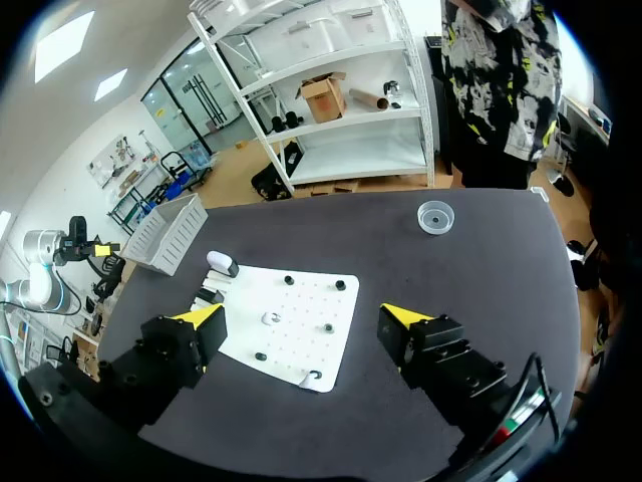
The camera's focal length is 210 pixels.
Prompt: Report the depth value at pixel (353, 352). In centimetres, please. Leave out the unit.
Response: 22.3

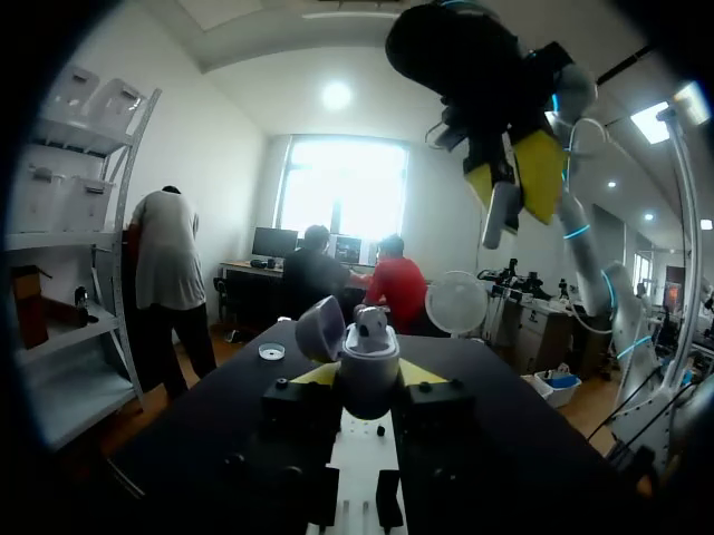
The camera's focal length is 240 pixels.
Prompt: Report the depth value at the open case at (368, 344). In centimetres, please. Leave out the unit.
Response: 9.3

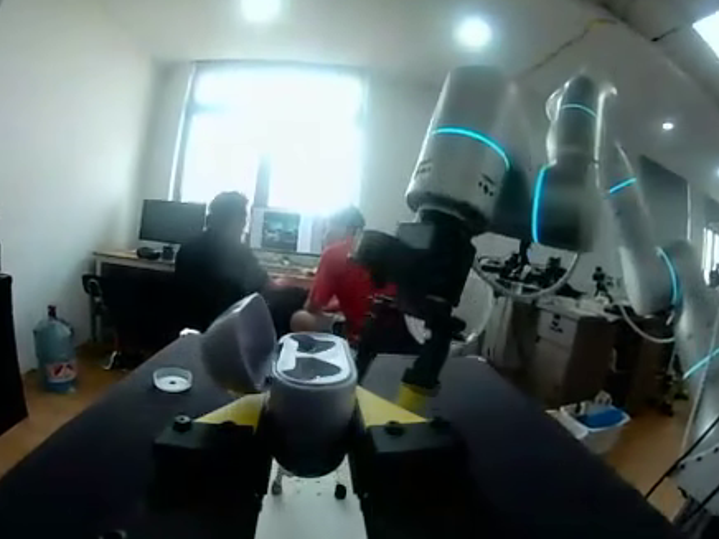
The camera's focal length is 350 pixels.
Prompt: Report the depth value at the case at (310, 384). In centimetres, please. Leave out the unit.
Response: 8.9

